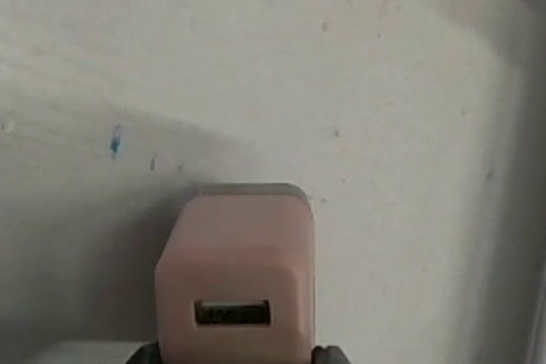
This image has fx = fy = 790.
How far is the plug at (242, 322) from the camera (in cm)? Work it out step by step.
Real size ≈ 2.6 cm
Endpoints: (157, 322), (312, 322)
Apparent size = 312 − 157 = 155 px
Distance = focal length × real size ÷ apparent size = 790 × 2.6 ÷ 155 = 13.3 cm
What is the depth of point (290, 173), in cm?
19.4
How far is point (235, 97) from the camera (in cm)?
17.5
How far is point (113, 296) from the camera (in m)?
0.16
